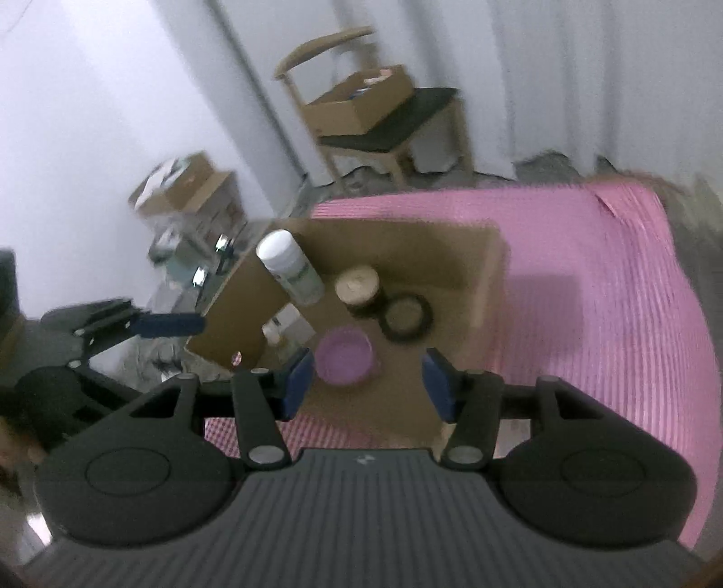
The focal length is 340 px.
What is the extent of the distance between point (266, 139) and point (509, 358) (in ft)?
4.841

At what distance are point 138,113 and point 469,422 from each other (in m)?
1.813

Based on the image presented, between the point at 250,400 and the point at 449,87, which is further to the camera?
the point at 449,87

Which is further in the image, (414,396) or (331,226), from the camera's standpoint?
(331,226)

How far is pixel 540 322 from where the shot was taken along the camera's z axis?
1.175 feet

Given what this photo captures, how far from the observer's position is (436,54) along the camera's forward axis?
1034 mm

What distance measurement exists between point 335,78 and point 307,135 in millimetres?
307

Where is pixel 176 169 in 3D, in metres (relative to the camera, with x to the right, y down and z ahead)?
(-0.882, -0.503, 1.347)

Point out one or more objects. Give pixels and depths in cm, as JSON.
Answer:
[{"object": "purple bowl", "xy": [345, 358], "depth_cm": 40.1}, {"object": "black round tin", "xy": [406, 317], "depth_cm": 42.6}, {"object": "wooden chair", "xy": [415, 115], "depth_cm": 95.7}, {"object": "pink striped cloth", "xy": [610, 290], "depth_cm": 34.2}, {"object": "open cardboard box", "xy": [490, 267], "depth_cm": 29.5}, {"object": "tan-lidded jar", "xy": [359, 287], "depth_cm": 42.4}]

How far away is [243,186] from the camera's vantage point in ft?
4.874

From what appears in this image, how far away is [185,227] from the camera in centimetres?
138.2

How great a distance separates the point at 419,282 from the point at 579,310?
208 millimetres

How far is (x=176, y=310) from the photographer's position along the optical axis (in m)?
1.398

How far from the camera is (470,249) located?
1.157 feet

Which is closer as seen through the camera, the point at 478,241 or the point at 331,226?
the point at 478,241

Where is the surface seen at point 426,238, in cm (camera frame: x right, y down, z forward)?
(6.7, -4.4, 36.9)

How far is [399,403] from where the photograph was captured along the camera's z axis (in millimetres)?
356

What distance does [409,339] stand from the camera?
0.396m
